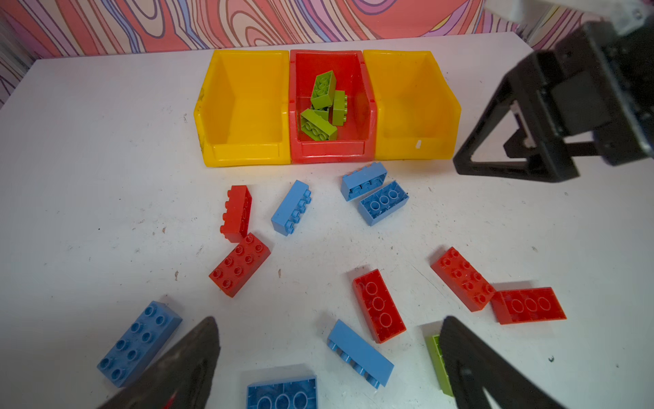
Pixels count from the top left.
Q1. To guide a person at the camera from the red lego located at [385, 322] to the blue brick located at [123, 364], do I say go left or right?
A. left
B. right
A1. A. left

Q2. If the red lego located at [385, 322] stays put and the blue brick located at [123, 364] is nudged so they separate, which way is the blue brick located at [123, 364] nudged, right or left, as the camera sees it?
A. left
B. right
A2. A. left

